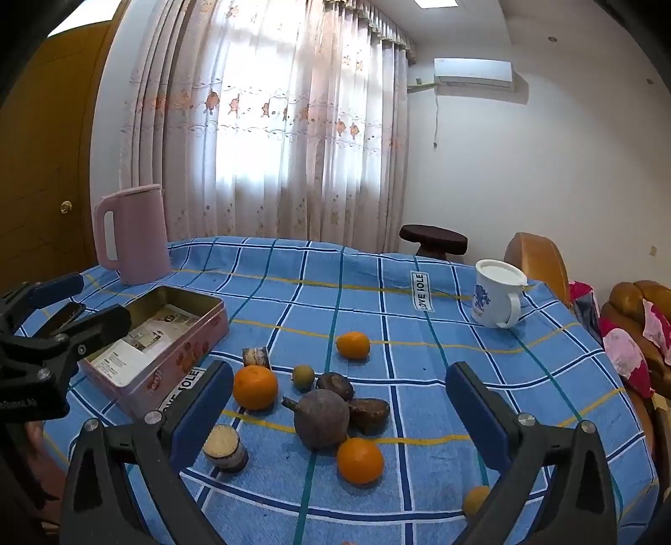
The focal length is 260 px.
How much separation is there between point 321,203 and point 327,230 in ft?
0.754

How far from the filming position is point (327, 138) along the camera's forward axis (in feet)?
4.975

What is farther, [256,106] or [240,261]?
[256,106]

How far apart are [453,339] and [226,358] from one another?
1.045ft

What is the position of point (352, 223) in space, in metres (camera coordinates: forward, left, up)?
(2.030, -0.116, 0.524)

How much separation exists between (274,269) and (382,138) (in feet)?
6.565

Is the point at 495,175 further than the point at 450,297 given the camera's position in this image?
Yes

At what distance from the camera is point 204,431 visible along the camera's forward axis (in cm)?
7.5

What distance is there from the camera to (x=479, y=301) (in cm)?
39.3

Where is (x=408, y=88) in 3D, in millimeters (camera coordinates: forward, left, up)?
(2035, -741, 2119)

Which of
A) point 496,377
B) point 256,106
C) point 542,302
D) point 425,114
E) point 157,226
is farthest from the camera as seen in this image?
point 425,114

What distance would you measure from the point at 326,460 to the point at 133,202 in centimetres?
57.2

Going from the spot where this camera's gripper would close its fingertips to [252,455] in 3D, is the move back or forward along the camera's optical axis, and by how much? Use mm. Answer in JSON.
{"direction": "forward", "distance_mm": 48}

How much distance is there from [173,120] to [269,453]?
1.278m

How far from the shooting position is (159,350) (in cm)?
28.0

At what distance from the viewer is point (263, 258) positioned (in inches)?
20.96

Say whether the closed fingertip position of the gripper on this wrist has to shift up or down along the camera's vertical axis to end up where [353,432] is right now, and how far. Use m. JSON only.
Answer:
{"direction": "down", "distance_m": 0.096}

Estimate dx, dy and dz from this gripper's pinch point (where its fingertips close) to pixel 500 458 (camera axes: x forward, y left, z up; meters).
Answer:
(-0.073, -0.050, -0.017)

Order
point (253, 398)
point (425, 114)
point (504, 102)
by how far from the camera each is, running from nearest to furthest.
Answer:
point (253, 398), point (504, 102), point (425, 114)

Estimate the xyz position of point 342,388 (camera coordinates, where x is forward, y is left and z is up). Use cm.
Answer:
(23.8, -0.3, -9.7)

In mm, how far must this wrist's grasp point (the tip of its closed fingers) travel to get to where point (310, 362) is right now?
182

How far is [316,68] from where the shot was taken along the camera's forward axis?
46.58 inches

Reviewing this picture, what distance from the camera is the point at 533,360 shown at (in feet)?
0.948

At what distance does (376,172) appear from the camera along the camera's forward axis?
6.782 ft

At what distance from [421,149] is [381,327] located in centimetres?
251.9

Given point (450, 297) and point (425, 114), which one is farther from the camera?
point (425, 114)

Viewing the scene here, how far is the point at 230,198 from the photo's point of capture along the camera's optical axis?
1213 mm
